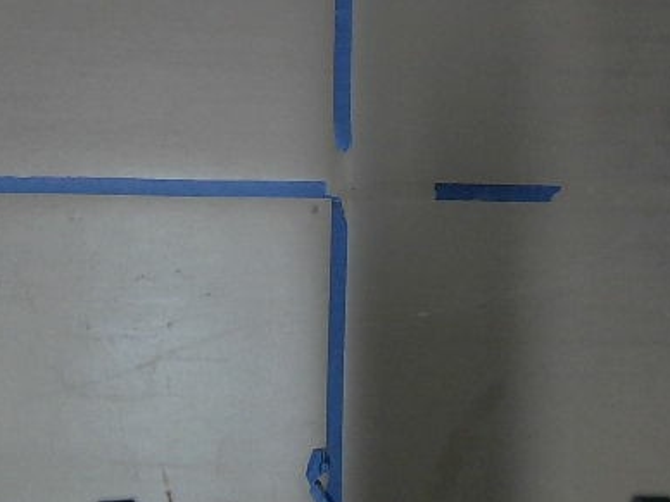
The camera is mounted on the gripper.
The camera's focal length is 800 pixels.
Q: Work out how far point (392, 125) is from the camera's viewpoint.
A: 468 millimetres
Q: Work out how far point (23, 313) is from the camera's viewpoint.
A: 486 millimetres
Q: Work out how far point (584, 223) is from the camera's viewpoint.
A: 477 millimetres
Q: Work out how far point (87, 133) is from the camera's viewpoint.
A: 468 millimetres
